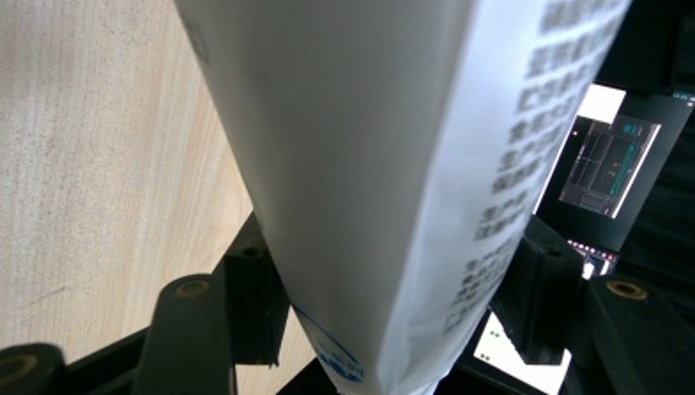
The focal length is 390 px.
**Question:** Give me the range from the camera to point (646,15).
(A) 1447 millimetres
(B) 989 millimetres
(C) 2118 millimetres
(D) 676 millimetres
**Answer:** A

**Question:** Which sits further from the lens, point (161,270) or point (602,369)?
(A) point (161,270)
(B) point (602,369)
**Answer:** A

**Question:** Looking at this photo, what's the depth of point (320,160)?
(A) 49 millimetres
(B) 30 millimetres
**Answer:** A

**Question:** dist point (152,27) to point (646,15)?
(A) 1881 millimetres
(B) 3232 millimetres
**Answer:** A

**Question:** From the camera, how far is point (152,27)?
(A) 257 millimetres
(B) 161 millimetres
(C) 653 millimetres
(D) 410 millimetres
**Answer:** B

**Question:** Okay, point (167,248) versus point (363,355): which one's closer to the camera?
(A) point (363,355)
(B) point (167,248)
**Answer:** A

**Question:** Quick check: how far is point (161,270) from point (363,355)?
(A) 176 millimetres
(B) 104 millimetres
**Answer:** A

